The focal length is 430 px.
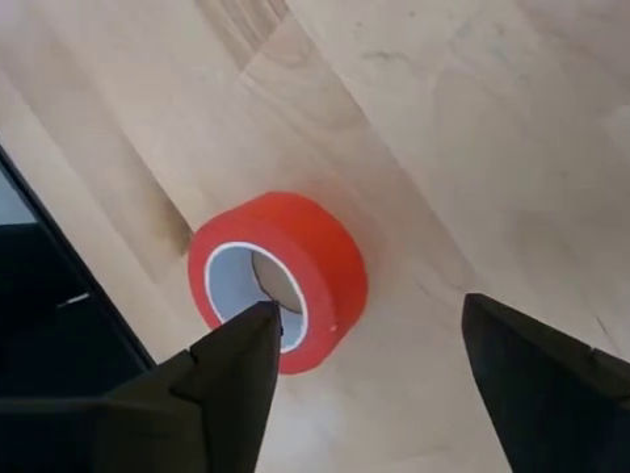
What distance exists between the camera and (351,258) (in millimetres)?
138

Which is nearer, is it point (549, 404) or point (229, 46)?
point (549, 404)

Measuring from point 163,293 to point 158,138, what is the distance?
0.08 m

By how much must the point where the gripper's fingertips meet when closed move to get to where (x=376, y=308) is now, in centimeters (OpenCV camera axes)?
(0.7, 0.6, 4.0)

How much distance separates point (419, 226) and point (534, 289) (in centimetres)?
3.7

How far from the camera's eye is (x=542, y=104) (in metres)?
0.10

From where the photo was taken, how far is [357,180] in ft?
0.44

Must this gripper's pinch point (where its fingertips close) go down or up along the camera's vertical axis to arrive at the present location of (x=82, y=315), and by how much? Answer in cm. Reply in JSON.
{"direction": "down", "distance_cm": 2.8}

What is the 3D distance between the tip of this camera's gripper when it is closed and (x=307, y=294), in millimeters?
26

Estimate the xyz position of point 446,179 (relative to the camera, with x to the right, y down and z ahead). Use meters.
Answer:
(0.038, -0.016, 0.120)

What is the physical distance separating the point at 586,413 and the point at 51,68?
0.771 feet

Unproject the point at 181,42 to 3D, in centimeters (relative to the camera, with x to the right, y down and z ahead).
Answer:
(-4.8, -6.9, 15.4)

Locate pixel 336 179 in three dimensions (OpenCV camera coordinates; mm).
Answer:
(7, -19, 139)

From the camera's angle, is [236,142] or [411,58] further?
[236,142]

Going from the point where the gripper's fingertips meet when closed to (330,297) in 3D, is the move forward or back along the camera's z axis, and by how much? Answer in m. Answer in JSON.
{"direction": "forward", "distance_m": 0.020}

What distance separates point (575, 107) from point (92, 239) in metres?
0.23

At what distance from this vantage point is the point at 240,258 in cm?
15.7

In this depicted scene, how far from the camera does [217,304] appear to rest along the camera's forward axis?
0.15 meters

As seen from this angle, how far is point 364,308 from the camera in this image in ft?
0.49

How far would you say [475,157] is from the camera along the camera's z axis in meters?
0.11

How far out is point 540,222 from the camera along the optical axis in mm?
110

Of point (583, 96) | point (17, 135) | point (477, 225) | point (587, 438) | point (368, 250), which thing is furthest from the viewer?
point (17, 135)

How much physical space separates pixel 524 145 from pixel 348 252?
0.06 meters

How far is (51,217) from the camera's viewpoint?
242mm

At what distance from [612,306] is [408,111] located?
75 millimetres

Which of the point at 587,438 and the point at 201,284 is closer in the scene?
the point at 587,438

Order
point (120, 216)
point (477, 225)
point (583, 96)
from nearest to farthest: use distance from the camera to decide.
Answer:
point (583, 96), point (477, 225), point (120, 216)
